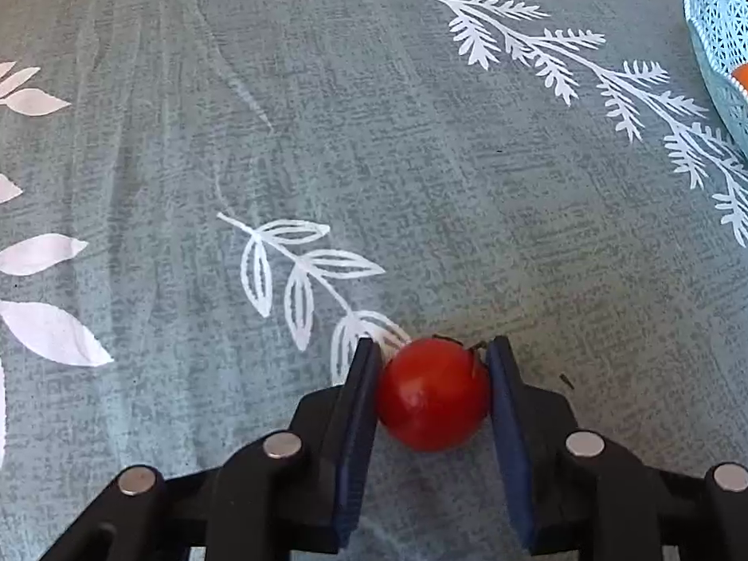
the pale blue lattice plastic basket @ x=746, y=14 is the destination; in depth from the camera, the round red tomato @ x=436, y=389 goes farther
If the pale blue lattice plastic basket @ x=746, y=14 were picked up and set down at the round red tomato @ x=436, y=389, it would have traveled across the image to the left.
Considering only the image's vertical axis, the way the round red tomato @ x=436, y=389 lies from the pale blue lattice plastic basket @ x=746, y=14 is down.
